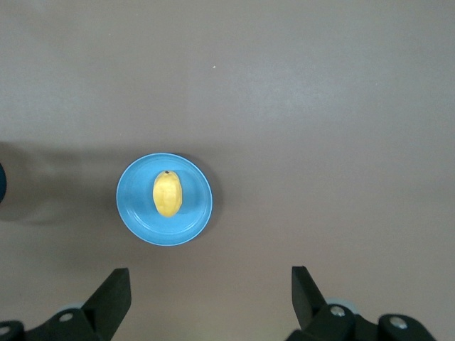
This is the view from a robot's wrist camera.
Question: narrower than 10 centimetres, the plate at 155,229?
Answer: No.

